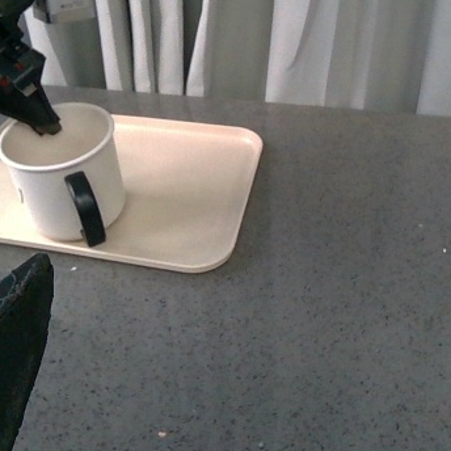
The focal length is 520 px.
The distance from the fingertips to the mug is 12.9 inches.
